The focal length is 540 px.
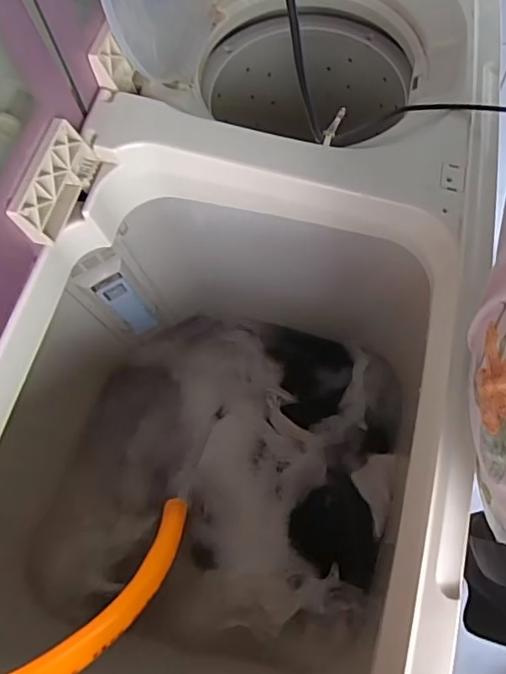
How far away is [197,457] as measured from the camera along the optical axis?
852 millimetres

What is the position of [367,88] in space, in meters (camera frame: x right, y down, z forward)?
(0.166, -0.363, 0.750)

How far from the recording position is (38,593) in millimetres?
766

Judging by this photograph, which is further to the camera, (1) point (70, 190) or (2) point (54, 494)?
(2) point (54, 494)

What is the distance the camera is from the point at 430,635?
0.366 m

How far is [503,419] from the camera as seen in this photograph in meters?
0.263

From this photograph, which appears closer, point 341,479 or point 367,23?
point 367,23

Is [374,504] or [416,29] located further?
[374,504]

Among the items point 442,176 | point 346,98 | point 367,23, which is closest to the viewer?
point 442,176

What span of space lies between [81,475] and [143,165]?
1.668ft

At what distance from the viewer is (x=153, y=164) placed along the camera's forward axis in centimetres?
49.9

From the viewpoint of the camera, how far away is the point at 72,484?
0.835 m

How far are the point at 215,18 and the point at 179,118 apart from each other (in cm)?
23.4

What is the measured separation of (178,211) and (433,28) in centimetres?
35.5

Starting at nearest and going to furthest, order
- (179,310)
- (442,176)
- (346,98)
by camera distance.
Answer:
(442,176), (346,98), (179,310)

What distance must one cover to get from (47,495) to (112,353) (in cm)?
21.4

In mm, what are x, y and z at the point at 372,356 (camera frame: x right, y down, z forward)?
(196, 31, 871)

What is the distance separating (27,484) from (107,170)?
49.6 cm

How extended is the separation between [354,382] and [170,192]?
17.89 inches

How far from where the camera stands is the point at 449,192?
0.473m

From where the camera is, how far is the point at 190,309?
2.840 feet

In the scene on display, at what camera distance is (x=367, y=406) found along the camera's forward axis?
832 mm

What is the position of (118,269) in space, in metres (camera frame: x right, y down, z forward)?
(-0.161, -0.086, 0.705)
